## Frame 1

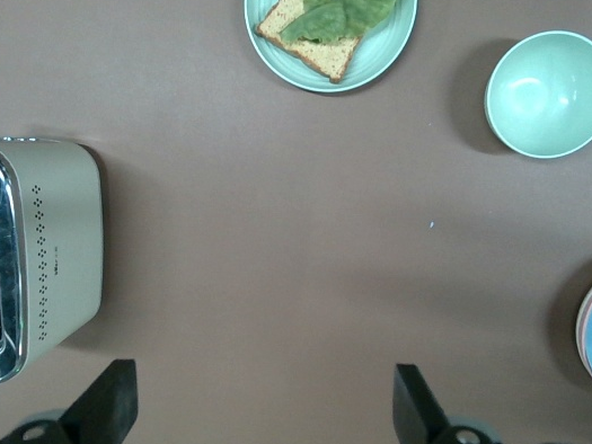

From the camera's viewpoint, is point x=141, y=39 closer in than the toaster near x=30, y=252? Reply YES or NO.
NO
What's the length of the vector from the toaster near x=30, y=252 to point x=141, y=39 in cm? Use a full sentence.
The 3D distance between the toaster near x=30, y=252 and point x=141, y=39 comes to 29.1 cm.
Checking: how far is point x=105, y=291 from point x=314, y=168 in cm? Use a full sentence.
The segment joining point x=105, y=291 and point x=314, y=168 has a length of 33.7 cm.
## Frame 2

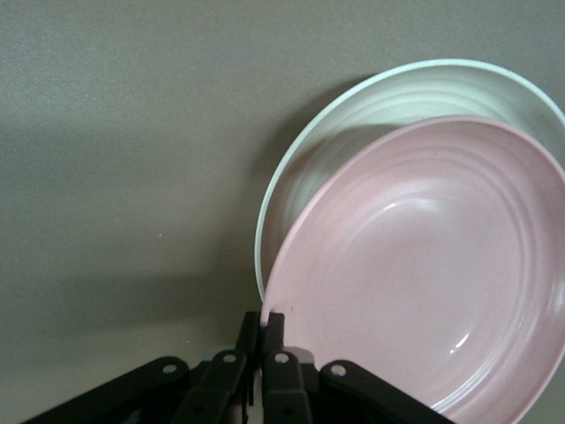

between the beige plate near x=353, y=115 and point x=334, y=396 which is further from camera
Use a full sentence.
Of the beige plate near x=353, y=115 and point x=334, y=396, the one farther from the camera is the beige plate near x=353, y=115.
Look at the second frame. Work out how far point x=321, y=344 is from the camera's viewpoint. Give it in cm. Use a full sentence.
The estimated depth of point x=321, y=344 from the camera is 17.9 cm.
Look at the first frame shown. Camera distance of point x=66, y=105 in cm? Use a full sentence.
The range from the camera to point x=66, y=105 is 56.3 cm.
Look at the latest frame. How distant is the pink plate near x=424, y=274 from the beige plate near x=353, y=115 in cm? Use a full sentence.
The estimated distance from the pink plate near x=424, y=274 to the beige plate near x=353, y=115 is 9.6 cm.
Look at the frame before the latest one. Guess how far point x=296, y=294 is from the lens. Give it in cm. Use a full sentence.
In camera coordinates, point x=296, y=294 has a depth of 58.7 cm.
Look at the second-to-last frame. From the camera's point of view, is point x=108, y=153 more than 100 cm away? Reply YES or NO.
NO
